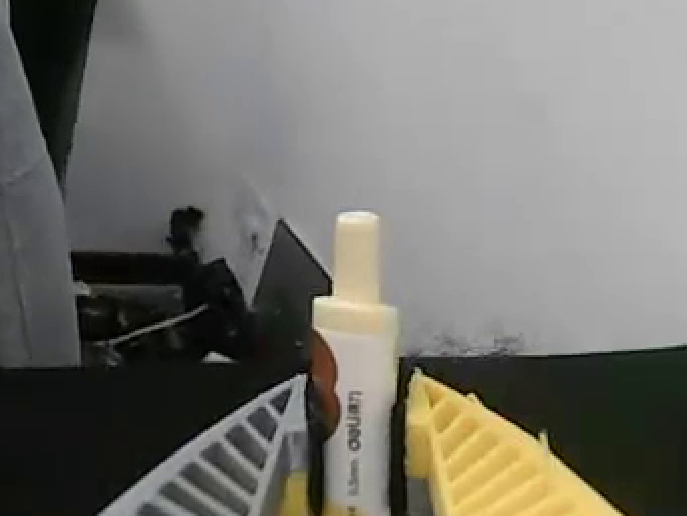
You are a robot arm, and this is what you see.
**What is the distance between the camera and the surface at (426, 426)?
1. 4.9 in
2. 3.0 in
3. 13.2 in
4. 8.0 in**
1

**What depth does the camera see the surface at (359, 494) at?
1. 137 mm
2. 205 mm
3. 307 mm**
1

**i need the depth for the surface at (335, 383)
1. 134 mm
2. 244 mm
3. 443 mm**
1

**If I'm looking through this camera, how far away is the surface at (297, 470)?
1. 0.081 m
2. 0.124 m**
2

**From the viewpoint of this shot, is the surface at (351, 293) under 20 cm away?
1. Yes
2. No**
1

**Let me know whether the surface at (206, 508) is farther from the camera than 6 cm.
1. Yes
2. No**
1

